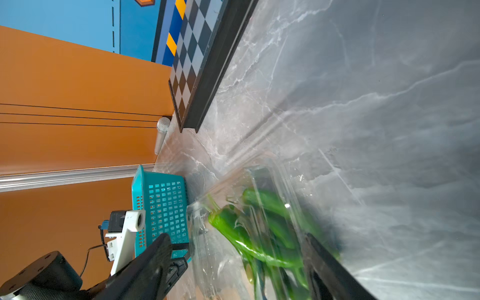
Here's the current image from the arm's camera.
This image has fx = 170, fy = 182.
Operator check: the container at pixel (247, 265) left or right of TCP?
The answer is right.
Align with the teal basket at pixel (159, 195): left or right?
Left, no doubt.
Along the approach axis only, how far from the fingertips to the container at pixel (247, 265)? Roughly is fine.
Still 7 cm.
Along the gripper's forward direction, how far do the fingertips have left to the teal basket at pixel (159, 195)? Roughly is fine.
About 24 cm along the axis.
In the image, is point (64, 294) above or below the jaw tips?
Point (64, 294) appears below the jaw tips in the image.
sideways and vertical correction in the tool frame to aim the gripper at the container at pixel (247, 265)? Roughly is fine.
The alignment correction needed for the container at pixel (247, 265) in the end effector's frame is 2 cm right and 13 cm down.
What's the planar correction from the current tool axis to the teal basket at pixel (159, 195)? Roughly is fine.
Move the gripper 18 cm left and 18 cm down.
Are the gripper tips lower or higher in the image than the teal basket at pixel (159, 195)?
In the image, the gripper tips appear lower than the teal basket at pixel (159, 195).
